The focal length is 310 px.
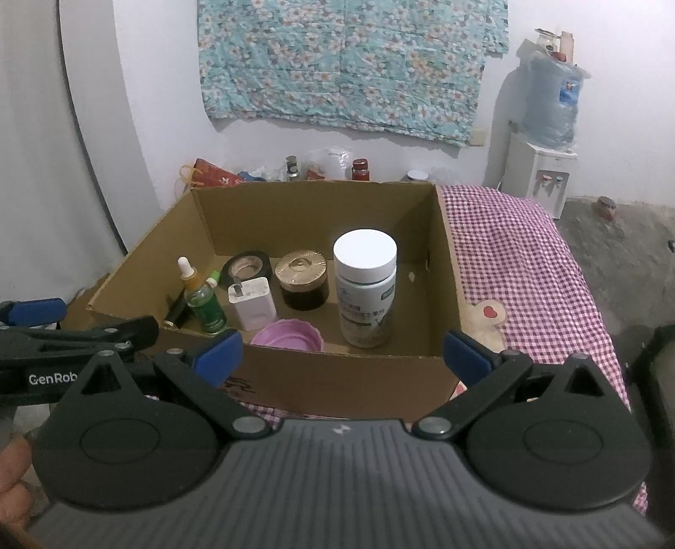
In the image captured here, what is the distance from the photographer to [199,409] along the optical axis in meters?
0.062

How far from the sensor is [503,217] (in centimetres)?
45.3

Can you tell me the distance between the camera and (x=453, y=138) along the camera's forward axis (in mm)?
1268

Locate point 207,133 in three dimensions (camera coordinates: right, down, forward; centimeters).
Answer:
(-63.6, -66.8, 127.9)

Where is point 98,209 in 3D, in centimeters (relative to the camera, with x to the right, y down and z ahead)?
(-105.8, -28.5, 103.7)

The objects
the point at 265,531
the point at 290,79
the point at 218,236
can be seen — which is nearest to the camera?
the point at 265,531

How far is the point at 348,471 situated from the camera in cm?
4.8

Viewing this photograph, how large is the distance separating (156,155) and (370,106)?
0.886m

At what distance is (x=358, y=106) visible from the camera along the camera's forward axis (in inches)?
47.81

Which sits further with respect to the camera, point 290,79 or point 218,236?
point 290,79

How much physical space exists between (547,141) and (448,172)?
513 millimetres

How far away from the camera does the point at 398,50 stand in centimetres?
102.9

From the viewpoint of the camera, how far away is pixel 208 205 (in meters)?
0.341

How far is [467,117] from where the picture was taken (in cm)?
119.3

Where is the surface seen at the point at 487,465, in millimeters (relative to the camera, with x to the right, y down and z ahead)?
(26, 35, 46)

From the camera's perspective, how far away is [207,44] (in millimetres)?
1039

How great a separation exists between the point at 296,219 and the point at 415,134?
1152mm

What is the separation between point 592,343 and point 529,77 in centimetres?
127.8

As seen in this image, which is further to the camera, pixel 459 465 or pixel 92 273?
pixel 92 273

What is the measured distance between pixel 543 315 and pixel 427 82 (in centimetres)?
117.7

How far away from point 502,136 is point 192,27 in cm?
152.2

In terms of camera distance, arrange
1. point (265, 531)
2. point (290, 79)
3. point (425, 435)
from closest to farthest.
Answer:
point (265, 531) → point (425, 435) → point (290, 79)
